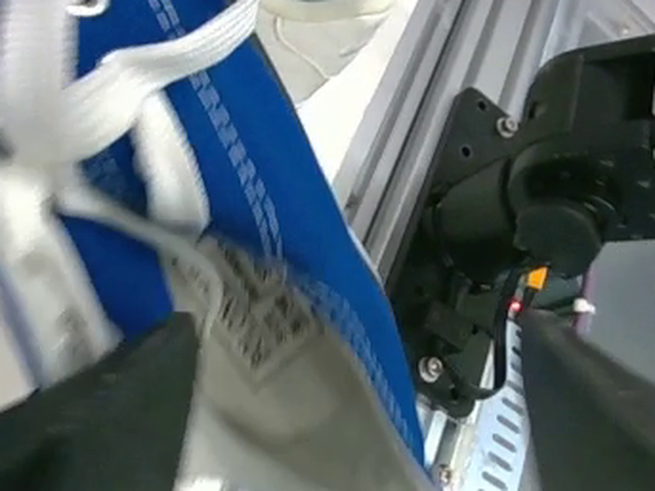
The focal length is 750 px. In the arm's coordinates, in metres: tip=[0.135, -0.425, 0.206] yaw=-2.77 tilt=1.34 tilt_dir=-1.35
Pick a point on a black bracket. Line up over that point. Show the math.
Black bracket: at (539, 186)
Where the gripper would land: (275, 369)
Offset right in the image ≈ 0.141 m
Offset up in the image ≈ 0.108 m
Image right, in the arm's axes = (cos(yaw), sin(yaw)) = (cos(-2.77), sin(-2.77)) = (-0.932, -0.363)
Image up, in the arm's axes = (-sin(yaw), cos(yaw)) = (0.363, -0.932)
Move = offset right * image right + offset up * image up = 0.141 * (-0.932, -0.363) + 0.108 * (0.363, -0.932) = (-0.092, -0.152) m
New position = tip + move = (0.135, -0.425) + (-0.092, -0.152) = (0.043, -0.577) m
Distance to move = sqrt((-0.092)^2 + (-0.152)^2) = 0.178 m
Lined up already (within 0.02 m)? 0.178 >= 0.02, so no
